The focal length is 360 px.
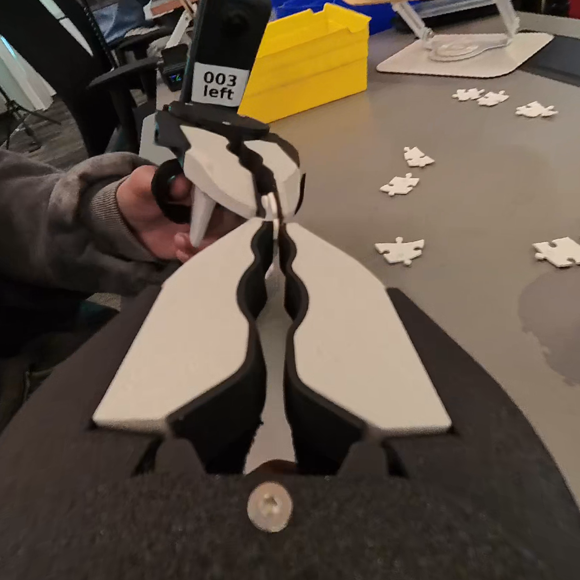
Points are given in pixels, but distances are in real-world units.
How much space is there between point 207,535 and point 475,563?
33 mm

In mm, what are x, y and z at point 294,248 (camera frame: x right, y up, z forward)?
(1, 14, 110)

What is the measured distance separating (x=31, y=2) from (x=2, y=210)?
4.491 feet

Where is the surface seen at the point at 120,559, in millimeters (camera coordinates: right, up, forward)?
(-21, -32, 47)

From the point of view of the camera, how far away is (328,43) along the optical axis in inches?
19.64

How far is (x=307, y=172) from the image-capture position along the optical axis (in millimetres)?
443

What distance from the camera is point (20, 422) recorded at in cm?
6.3

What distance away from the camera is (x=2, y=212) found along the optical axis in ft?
0.976

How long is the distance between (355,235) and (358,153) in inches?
6.15

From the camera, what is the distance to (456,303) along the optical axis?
0.274 m

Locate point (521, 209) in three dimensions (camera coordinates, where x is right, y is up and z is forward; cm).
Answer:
(20.2, 7.4, 32.1)

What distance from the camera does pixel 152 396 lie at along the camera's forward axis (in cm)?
6.8

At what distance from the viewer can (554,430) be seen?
0.688 ft

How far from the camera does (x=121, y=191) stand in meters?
0.260

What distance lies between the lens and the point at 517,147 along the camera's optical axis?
0.379m

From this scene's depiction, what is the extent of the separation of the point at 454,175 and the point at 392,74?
337mm
